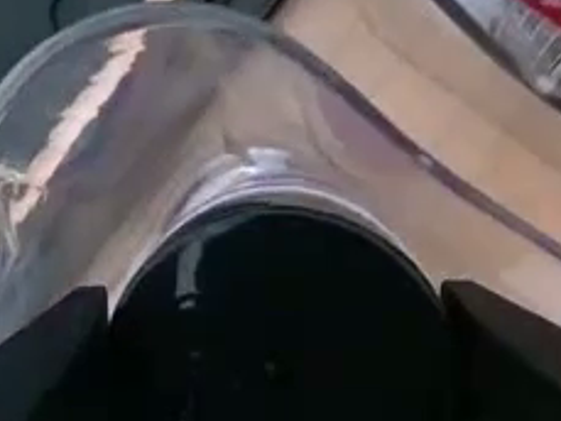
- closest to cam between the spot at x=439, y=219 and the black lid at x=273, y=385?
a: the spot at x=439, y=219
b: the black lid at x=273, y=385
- b: the black lid at x=273, y=385
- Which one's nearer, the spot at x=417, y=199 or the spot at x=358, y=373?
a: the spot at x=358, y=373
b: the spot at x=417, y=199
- a: the spot at x=358, y=373
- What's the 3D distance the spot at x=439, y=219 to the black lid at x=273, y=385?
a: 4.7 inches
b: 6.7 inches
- a: 4.7 inches
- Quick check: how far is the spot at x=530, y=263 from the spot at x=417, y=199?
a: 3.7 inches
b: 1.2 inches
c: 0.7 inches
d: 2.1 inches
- b: 1.2 inches
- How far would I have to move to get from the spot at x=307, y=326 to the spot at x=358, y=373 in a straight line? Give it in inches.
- 0.3 inches.
